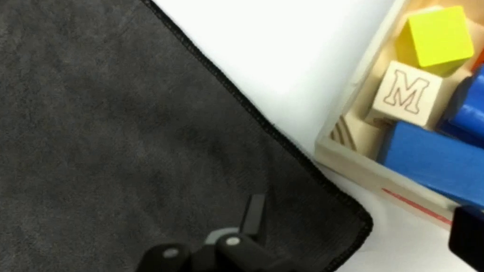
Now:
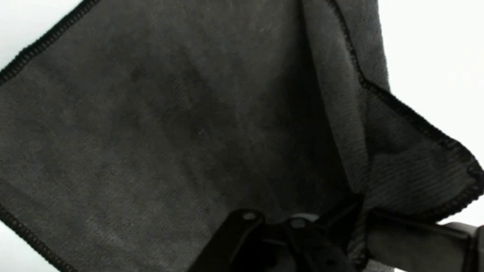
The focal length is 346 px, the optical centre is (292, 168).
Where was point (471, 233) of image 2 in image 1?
on the gripper
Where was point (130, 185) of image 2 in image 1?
out of view
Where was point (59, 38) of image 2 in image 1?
out of view
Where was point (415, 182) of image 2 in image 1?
moved
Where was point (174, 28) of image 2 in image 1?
out of view
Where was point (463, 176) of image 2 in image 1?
moved
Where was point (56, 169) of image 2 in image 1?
out of view
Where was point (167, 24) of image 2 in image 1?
out of view
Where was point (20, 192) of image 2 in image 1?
out of view
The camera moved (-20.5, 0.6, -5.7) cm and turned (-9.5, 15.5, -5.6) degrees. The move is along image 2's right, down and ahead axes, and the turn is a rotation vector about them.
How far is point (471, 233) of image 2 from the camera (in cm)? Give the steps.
Match in image 1: it moves with the camera, so can't triangulate
Depth ~ 12.1 cm
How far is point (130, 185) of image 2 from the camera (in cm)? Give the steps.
Match in image 1: out of view, so can't triangulate
Depth ~ 20.7 cm
